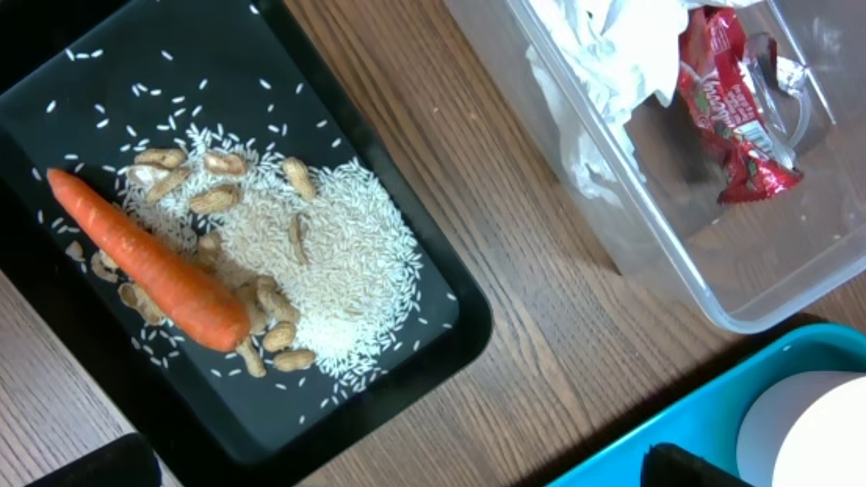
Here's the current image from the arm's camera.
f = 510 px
the carrot located at (188, 295) left-right offset from the gripper axis (millimetres; positive means left): 110
the red wrapper located at (738, 140) left-right offset from the gripper axis (millimetres; positive means left): -165
the black tray located at (237, 467) left-right offset from the gripper axis (millimetres; positive means left): 99
TCP to the black tray located at (237, 467) along tool axis (millimetres): 155
the black tray located at (237, 467) above/below tool axis (wrist cam) (millimetres; count down as positive): 162
Image vertical correction to aim the gripper at the red wrapper located at (738, 140): up
